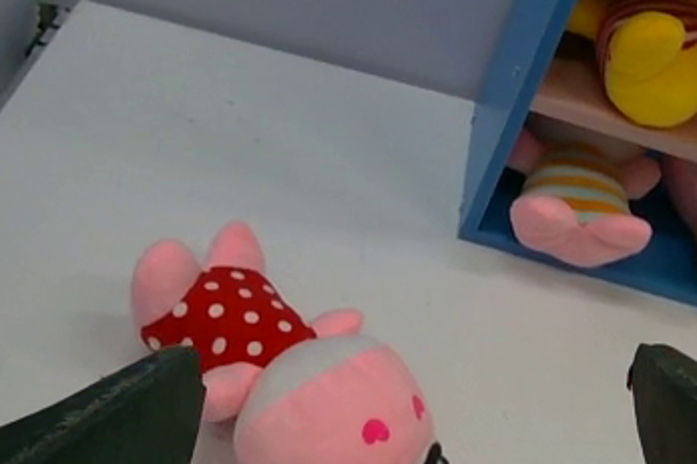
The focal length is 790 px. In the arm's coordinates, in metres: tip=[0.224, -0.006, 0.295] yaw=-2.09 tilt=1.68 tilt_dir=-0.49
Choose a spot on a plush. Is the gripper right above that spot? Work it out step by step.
Plush: at (332, 436)
Going straight down, the gripper lands: below the image
Offset right in the image ~ 0.010 m
Offset up in the image ~ 0.122 m
Image right, in the arm's axes = (cos(yaw), sin(yaw)) = (cos(-2.09), sin(-2.09)) = (-0.496, -0.868)
Image up, in the arm's axes = (-sin(yaw), cos(yaw)) = (0.868, -0.496)
Move = offset right * image right + offset up * image up = 0.010 * (-0.496, -0.868) + 0.122 * (0.868, -0.496) = (0.101, -0.069) m
New position = tip + move = (0.224, -0.006) + (0.101, -0.069) = (0.325, -0.075) m
Length of the move = sqrt(0.101**2 + (-0.069)**2) = 0.122 m
Lined up (within 0.02 m)? 0.122 >= 0.02, so no
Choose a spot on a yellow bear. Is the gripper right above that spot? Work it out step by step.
Yellow bear: at (671, 45)
Going straight down, the gripper lands: below the image
Offset right in the image ~ 0.176 m
Offset up in the image ~ 0.351 m
Image right, in the arm's axes = (cos(yaw), sin(yaw)) = (cos(-2.09), sin(-2.09)) = (-0.496, -0.868)
Image up, in the arm's axes = (-sin(yaw), cos(yaw)) = (0.868, -0.496)
Move = offset right * image right + offset up * image up = 0.176 * (-0.496, -0.868) + 0.351 * (0.868, -0.496) = (0.217, -0.327) m
New position = tip + move = (0.224, -0.006) + (0.217, -0.327) = (0.441, -0.333) m
Length of the move = sqrt(0.217**2 + (-0.327)**2) = 0.392 m
Lined up (within 0.02 m)? 0.392 >= 0.02, so no
